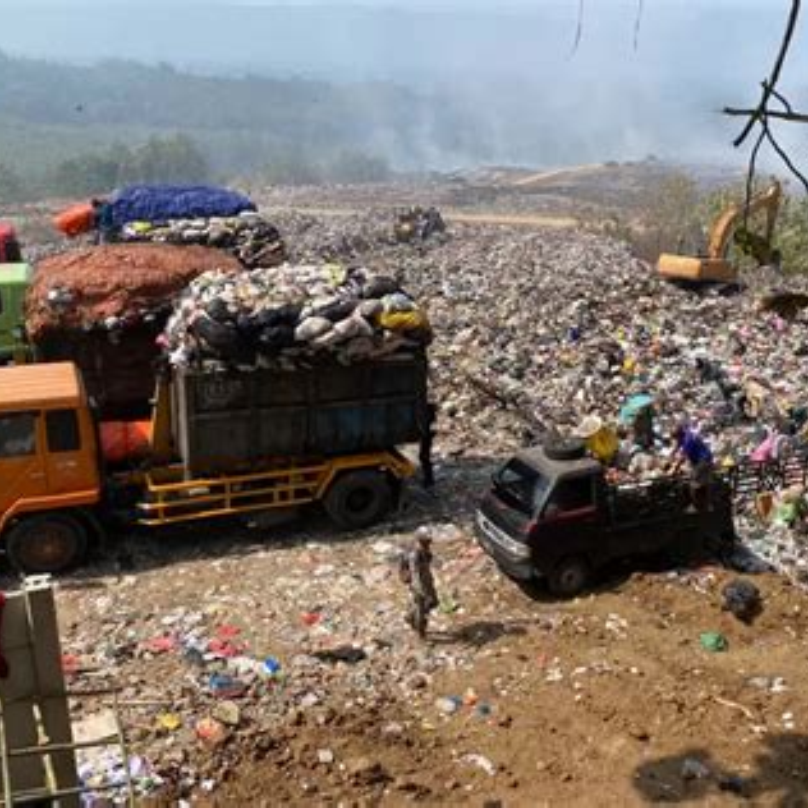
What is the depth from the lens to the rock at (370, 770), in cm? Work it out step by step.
Opposite edges: (344, 773), (388, 771)
Physical size parallel to the image plane ≈ 26.6 cm
Size in pixels = √((388 - 344)² + (773 - 771)²) = 44 px
Focal length ≈ 1060 px
Depth = focal length · physical size / size in pixels = 1060 · 26.6 / 44 = 640.8 cm
